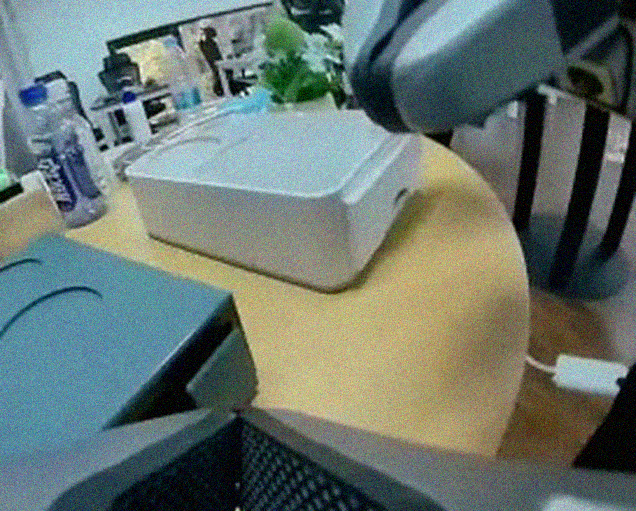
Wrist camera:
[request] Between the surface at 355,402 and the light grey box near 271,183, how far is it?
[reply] 15.6 cm
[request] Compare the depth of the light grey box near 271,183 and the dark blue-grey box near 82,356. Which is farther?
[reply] the light grey box
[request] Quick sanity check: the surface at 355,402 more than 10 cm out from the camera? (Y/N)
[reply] Y
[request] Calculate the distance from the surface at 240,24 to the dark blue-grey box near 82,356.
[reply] 351.5 cm
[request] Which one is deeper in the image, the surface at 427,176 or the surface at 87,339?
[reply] the surface at 427,176
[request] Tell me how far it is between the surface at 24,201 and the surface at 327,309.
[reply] 40.5 cm
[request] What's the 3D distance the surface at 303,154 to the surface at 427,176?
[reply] 18.3 cm
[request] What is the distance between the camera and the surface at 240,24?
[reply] 283.1 cm
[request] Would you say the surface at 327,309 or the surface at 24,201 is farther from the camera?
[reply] the surface at 24,201
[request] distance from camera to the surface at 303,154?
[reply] 28.8 cm
